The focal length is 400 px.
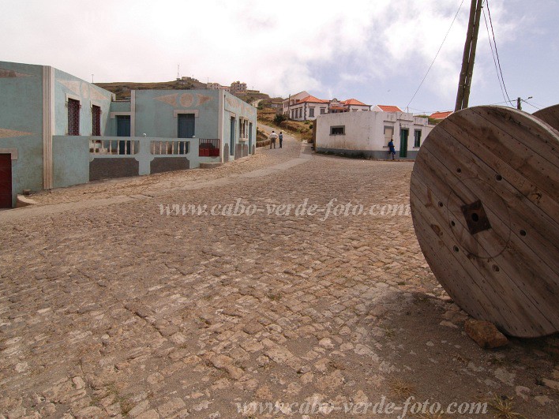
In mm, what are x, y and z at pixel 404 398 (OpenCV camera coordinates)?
(840, 1271, 2640)

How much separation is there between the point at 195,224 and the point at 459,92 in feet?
27.3

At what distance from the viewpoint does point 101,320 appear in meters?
4.21

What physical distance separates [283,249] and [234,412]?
3390 mm

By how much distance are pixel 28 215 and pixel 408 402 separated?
11.0 meters

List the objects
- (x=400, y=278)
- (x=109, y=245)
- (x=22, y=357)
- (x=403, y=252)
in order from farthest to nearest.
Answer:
(x=109, y=245) → (x=403, y=252) → (x=400, y=278) → (x=22, y=357)

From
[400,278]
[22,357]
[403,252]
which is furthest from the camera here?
[403,252]

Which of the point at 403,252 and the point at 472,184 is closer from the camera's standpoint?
the point at 472,184

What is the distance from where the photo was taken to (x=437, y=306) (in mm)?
3849

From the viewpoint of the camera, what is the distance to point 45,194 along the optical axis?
15581 millimetres

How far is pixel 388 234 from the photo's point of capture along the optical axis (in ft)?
20.7

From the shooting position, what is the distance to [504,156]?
2.96 m

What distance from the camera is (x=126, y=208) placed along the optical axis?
983cm

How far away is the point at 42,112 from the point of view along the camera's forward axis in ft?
53.6

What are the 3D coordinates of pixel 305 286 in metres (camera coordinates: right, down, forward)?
(0.30, 0.89, 4.59)

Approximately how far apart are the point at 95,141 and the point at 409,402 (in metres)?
17.3

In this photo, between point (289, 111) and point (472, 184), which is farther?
point (289, 111)

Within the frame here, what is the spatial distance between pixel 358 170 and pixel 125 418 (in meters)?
13.6

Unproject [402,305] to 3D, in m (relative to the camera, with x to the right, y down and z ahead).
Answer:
(1.23, 0.96, 3.94)

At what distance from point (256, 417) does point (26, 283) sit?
14.6 ft

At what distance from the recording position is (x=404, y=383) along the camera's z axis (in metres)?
2.79

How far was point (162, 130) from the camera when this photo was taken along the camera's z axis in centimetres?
2092

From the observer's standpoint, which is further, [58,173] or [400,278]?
[58,173]
